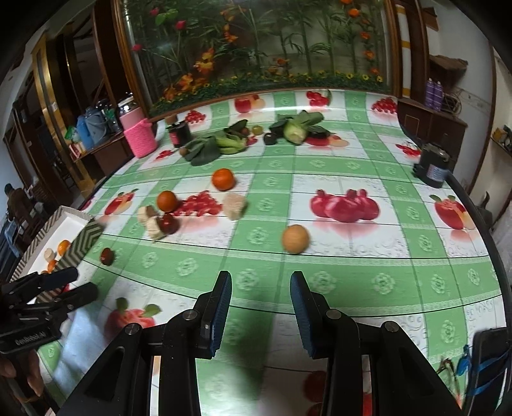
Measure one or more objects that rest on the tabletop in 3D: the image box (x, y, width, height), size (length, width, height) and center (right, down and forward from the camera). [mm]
light brown round ball: [282, 224, 28, 30], [24, 20, 23], [37, 31, 180] mm

